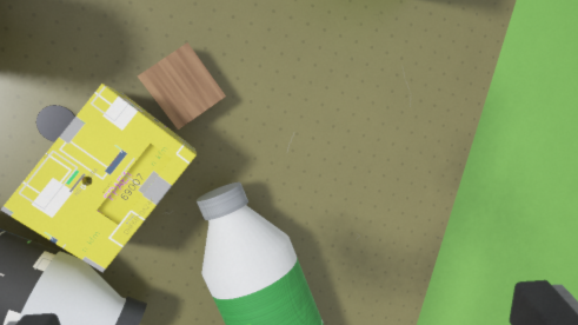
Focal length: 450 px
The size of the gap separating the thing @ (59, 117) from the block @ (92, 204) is 0.2 in.
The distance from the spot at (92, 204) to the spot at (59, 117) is 3.3 in.
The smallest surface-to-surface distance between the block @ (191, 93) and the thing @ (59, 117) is 1.8 in.
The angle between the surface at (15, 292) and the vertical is 75°.
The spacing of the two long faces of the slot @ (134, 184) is 0.5 in.
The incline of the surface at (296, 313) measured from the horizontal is 28°.
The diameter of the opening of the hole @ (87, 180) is 0.2 in.
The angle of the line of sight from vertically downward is 13°.
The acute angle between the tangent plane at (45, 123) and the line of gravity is 90°.
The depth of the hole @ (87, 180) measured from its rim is 0.4 in.
